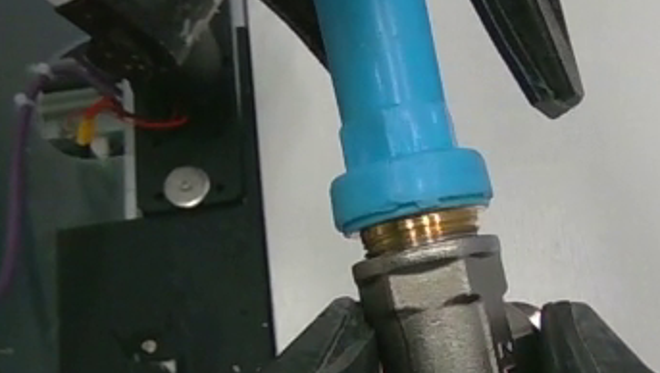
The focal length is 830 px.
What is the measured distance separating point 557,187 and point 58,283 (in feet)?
1.08

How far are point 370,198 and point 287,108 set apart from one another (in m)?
0.47

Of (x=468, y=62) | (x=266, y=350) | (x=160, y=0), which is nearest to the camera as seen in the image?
(x=160, y=0)

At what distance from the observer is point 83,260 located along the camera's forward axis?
57.3cm

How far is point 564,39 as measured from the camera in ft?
0.52

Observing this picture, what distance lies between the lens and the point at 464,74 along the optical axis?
1.915ft

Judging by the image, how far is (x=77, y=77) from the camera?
24.46 inches

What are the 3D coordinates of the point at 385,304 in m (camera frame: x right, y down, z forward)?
(0.009, 0.018, 0.129)

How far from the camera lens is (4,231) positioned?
0.59 metres

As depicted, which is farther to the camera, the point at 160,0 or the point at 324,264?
the point at 324,264

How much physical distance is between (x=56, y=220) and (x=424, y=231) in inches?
19.56

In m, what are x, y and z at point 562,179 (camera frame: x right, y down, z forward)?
(0.157, -0.005, 0.542)

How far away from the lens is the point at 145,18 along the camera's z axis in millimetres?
474

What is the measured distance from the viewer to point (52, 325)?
560mm

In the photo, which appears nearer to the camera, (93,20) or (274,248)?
(93,20)

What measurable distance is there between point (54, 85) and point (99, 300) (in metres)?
0.16

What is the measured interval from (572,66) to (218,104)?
0.45m

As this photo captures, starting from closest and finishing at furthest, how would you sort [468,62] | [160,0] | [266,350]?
[160,0] < [266,350] < [468,62]

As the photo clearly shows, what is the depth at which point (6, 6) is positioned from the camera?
660 mm

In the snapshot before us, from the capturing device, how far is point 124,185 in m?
0.59

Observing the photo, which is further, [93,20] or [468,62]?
[468,62]

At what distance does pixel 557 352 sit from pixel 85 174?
527mm

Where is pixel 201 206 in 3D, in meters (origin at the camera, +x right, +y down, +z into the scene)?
(-0.082, 0.014, 0.571)
